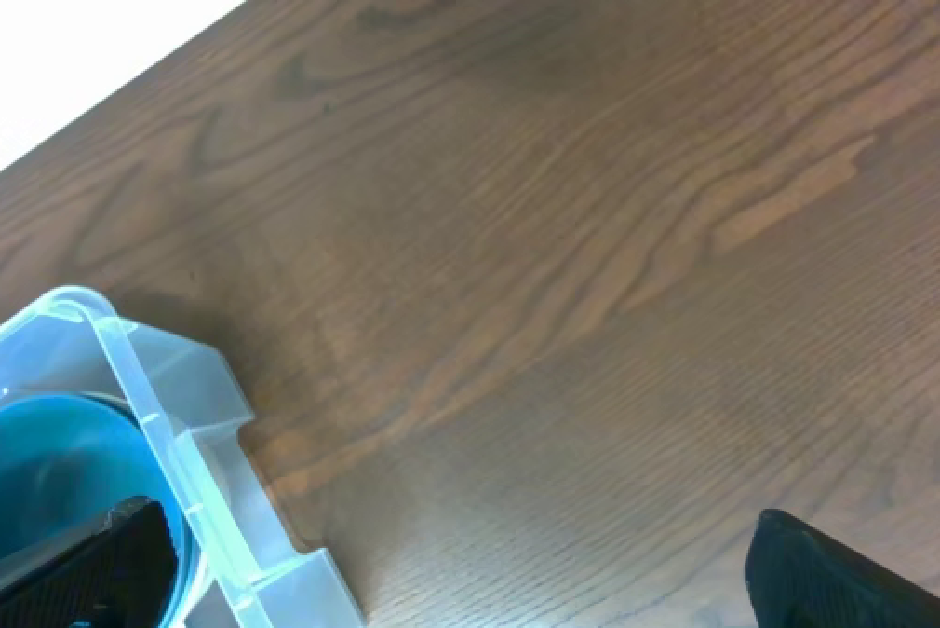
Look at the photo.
Getting the fingertips onto the container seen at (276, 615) requires moving 3.5 inches left, 7.3 inches down and 5.7 inches forward.
Depth-wise, along the approach, the blue bowl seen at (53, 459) lies in front of the fingers by 9.4 inches.
From the hand's current position, the blue bowl is to the left.
